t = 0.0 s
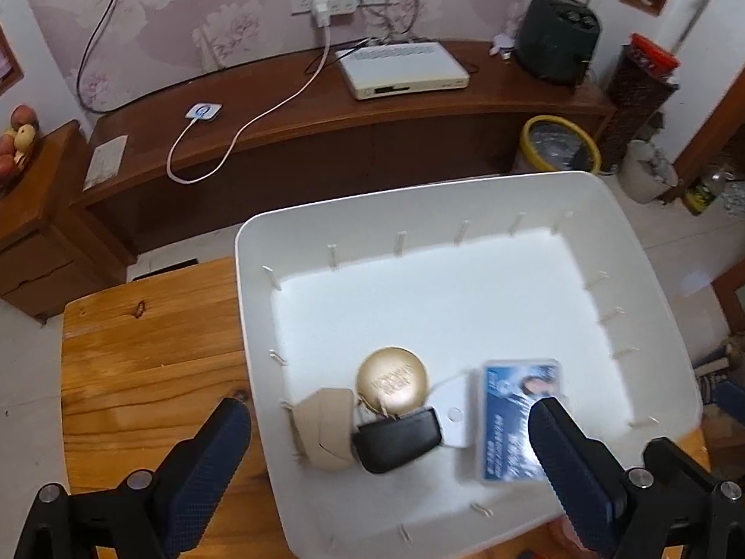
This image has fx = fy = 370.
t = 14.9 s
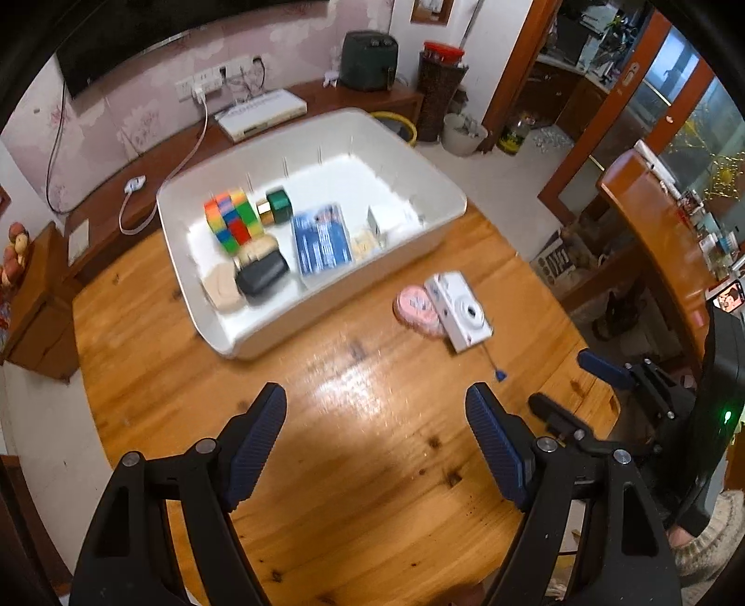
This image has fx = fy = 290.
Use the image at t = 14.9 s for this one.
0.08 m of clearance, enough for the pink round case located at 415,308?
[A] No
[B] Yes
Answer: [B]
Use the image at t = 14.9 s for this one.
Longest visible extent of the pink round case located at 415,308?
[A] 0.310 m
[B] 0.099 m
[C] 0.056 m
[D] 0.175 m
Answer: [C]
